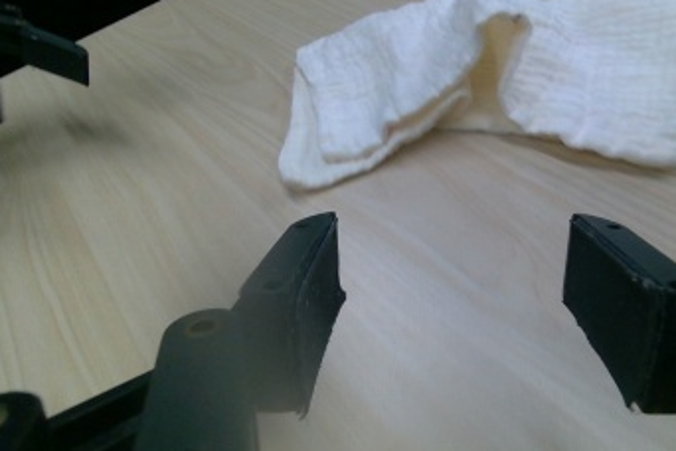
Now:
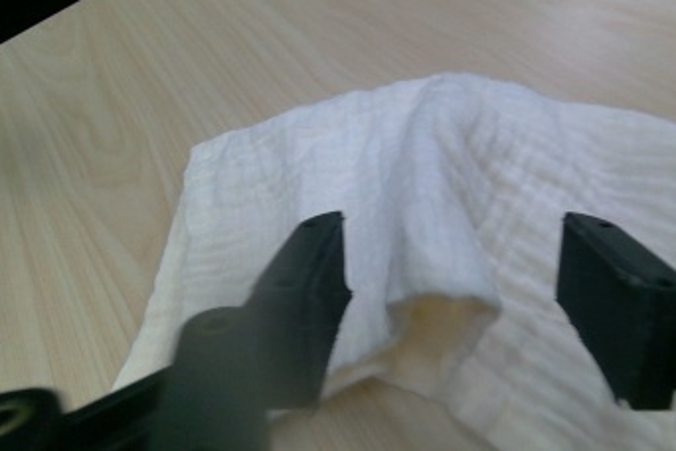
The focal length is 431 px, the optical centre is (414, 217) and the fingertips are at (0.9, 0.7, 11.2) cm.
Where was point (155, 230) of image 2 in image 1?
[278, 97]
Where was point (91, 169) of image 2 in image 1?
[214, 77]
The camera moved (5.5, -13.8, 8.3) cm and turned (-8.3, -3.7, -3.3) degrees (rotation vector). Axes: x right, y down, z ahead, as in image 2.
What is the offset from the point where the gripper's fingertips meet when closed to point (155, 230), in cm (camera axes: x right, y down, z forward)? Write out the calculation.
Same point in image 1: (278, 97)
Lens distortion: small
Corrected for the turn = (278, 97) rotated by (8.3, 3.7, 3.3) degrees = (311, 22)
Parallax in y = 22 − 230 = -208 px
Pixels from centre = 22 − 217 = -195 px
Depth = (focal length × move down − pixels from centre × move ahead) / parallax = (431 × (-13.8) − (-195) × 8.3) / (-208) = (-5947.8 − (-1618.5)) / (-208) = -4329.3 / (-208) = 20.8 cm
Right of the camera = (x − centre x) × depth / focal length = (155 − 414) × 20.8 / 431 = -12.5 cm
Down from the camera = (y − centre y) × depth / focal length = (230 − 217) × 20.8 / 431 = 0.6 cm
From the fingertips = (right, down, depth) − fingertips = (-12.5, 0.6, 20.8) − (0.9, 0.7, 11.2) = (-13.4, -0.1, 9.6) cm
Between the fingers? no
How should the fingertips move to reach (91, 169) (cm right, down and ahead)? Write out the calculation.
Same point in image 1: (214, 77)
Lens distortion: small
Corrected for the turn = (214, 77) rotated by (8.3, 3.7, 3.3) degrees = (246, -2)
Parallax in y = -2 − 169 = -171 px
Pixels from centre = -2 − 217 = -219 px
Depth = (focal length × move down − pixels from centre × move ahead) / parallax = (431 × (-13.8) − (-219) × 8.3) / (-171) = (-5947.8 − (-1817.7)) / (-171) = -4130.1 / (-171) = 24.2 cm
Right of the camera ≈ -18.3 cm
Down from the camera ≈ -2.7 cm
From the fingertips = (right, down, depth) − fingertips = (-18.3, -2.7, 24.2) − (0.9, 0.7, 11.2) = (-19.2, -3.4, 13.0) cm
Between the fingers? no
